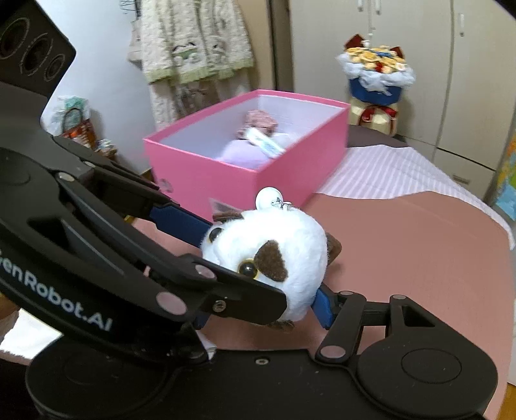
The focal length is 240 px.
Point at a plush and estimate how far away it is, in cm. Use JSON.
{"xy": [276, 245], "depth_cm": 10.6}
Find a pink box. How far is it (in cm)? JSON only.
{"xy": [183, 152], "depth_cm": 24.7}
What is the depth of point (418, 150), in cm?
87.0
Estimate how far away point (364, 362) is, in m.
0.049
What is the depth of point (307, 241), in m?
0.112
